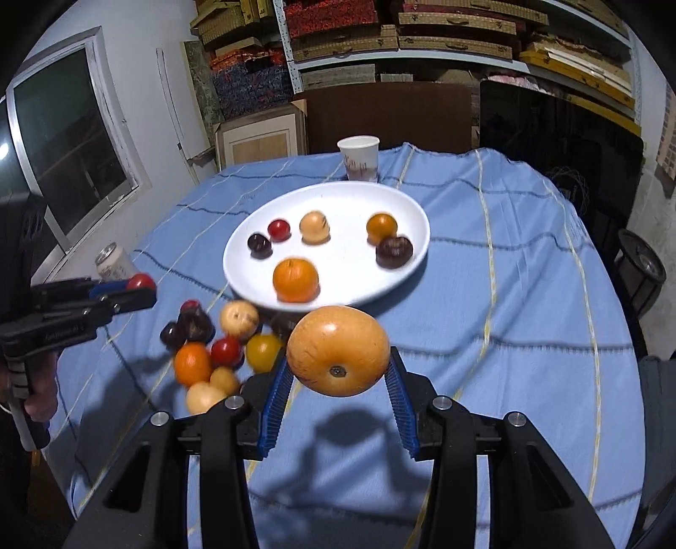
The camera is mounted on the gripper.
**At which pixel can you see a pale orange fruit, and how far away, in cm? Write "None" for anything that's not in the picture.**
(338,357), 9.9 centimeters

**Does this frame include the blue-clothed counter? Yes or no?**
yes

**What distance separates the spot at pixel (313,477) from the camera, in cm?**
Looks like 15.8 centimeters.

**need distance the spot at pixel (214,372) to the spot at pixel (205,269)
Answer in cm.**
roughly 20.1 centimeters

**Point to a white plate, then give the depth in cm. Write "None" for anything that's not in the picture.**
(342,264), 30.5 centimeters

